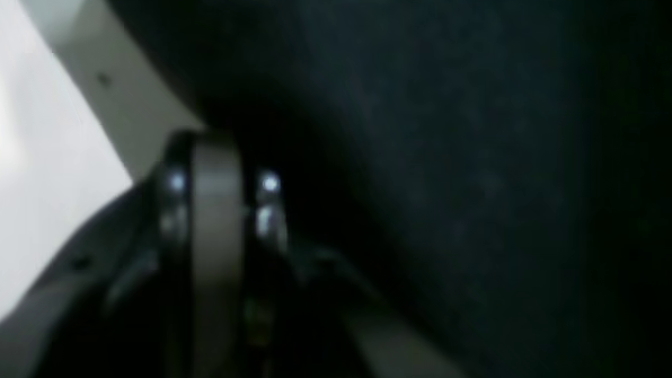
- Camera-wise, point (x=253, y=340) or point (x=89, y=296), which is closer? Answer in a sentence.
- The nearer one is point (x=89, y=296).
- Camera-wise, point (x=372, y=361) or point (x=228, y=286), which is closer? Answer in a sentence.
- The nearer one is point (x=372, y=361).
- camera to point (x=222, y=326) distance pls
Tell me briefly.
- About 95 millimeters from the camera.
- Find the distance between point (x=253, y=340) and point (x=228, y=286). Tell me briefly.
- 11 millimeters or so.
